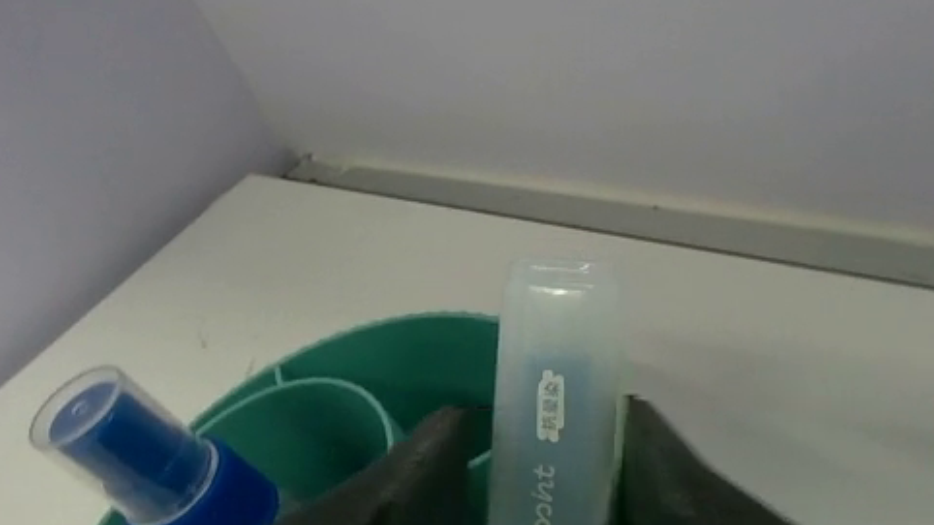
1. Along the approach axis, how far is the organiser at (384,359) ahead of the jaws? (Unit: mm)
56 mm
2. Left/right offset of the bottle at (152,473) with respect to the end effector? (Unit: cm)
Left by 6.8 cm
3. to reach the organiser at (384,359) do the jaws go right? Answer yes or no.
No
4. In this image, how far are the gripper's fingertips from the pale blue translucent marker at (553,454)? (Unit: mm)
15 mm
